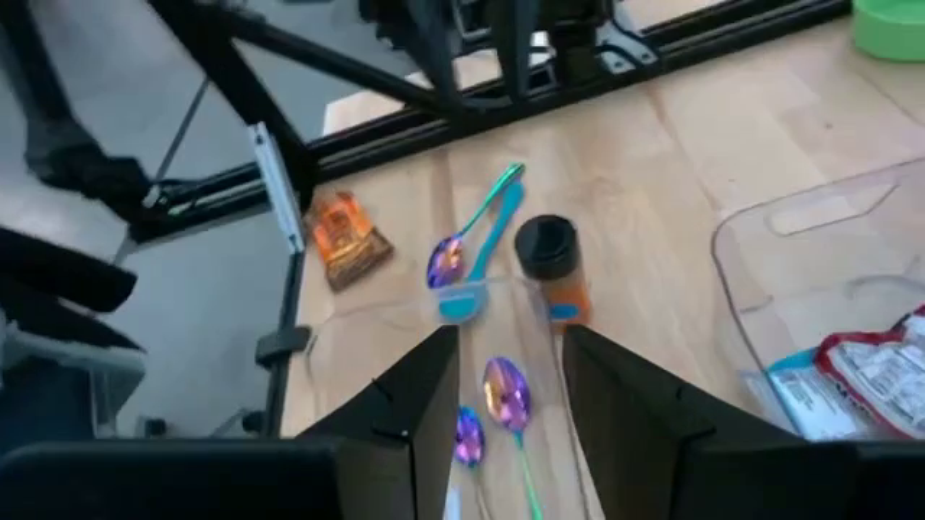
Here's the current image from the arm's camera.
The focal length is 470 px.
distance, fingertips to the teal spoon at <460, 301> ... 31.8 cm.
